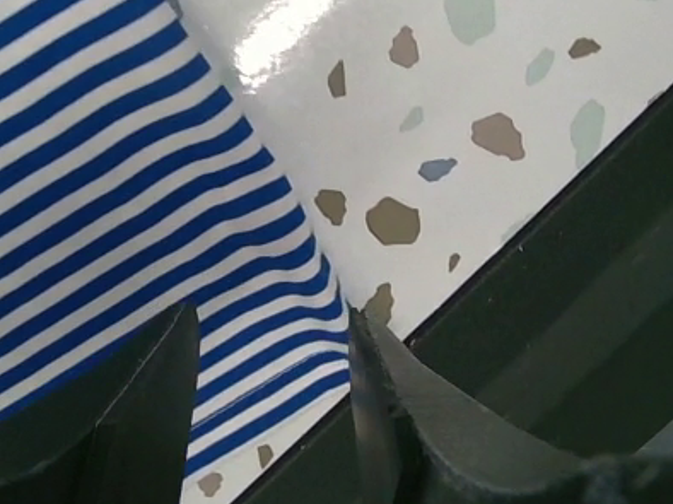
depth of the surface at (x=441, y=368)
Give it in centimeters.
23.0 centimeters
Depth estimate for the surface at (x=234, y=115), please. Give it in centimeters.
17.5 centimeters
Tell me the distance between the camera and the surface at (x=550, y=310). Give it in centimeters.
23.1 centimeters
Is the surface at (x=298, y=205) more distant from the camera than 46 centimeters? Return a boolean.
false
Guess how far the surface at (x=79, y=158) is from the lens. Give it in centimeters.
16.9 centimeters
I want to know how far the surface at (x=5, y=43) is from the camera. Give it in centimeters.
15.3 centimeters
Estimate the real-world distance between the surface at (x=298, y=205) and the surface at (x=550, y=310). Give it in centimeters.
9.8 centimeters
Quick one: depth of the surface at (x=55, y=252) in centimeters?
17.8 centimeters
